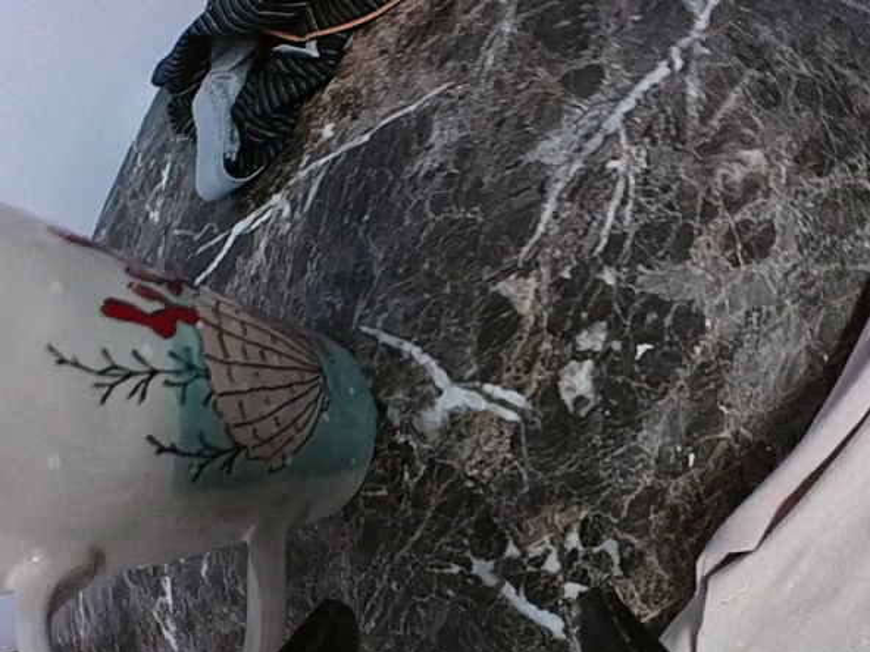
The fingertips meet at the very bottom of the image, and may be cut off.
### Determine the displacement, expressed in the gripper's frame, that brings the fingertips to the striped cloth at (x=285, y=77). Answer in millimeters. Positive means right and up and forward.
(-88, 125, 186)

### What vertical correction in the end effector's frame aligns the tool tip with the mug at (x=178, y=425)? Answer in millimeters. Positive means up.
35

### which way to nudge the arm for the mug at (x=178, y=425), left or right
left

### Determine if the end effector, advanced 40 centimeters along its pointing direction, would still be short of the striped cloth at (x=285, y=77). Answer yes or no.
no

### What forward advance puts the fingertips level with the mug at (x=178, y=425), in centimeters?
2

